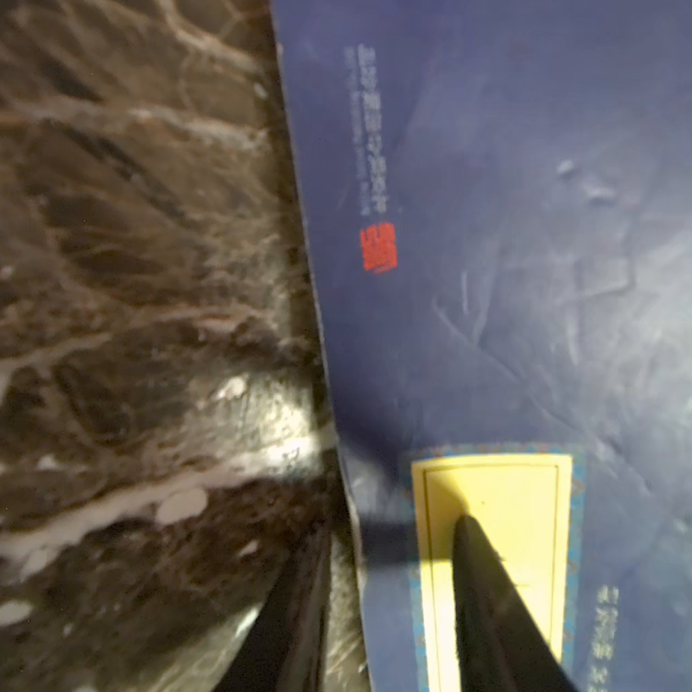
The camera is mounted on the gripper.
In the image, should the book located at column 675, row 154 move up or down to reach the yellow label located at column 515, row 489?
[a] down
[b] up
[a] down
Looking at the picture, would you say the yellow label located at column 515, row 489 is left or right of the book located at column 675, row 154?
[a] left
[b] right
[a] left
